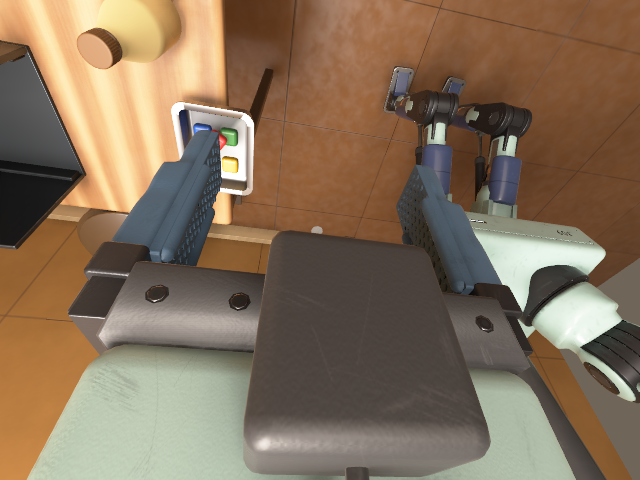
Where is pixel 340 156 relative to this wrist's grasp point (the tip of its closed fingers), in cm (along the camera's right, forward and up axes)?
(9.2, 117.4, 33.3)

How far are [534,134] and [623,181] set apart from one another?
0.592 m

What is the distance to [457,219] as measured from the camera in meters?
0.122

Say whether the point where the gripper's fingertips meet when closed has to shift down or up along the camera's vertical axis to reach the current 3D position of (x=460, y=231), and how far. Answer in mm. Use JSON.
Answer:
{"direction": "down", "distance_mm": 31}

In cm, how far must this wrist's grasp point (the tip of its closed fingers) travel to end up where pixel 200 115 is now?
32.5

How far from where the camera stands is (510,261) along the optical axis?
1.953 ft

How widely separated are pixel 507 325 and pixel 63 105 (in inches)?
21.30

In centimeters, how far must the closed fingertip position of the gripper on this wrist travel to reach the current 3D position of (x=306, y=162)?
123.7

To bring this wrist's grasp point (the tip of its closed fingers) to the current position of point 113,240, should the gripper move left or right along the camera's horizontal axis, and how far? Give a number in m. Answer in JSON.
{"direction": "left", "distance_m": 0.057}

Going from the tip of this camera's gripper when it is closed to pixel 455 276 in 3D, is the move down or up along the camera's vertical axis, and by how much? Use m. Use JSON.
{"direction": "down", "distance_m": 0.047}

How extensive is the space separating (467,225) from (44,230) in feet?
6.203

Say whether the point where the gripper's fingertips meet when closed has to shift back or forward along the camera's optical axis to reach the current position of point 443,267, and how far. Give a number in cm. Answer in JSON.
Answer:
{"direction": "back", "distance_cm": 4.6}

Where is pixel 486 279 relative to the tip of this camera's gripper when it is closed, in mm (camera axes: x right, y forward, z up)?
(58, -53, -48)

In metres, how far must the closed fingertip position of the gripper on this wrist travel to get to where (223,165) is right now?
0.332

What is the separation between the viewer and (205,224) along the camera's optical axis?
0.128 m

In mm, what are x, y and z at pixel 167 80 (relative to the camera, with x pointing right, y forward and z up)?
(-190, 377, 199)

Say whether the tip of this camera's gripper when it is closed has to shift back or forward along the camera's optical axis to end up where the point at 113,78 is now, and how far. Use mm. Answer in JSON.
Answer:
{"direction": "forward", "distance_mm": 220}

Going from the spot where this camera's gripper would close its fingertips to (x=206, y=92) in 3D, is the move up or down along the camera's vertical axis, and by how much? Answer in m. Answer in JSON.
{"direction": "up", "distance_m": 0.155}

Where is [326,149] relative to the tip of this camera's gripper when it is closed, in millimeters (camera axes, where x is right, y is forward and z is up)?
(30, 1150, 357)

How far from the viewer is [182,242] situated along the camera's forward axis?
0.105 m
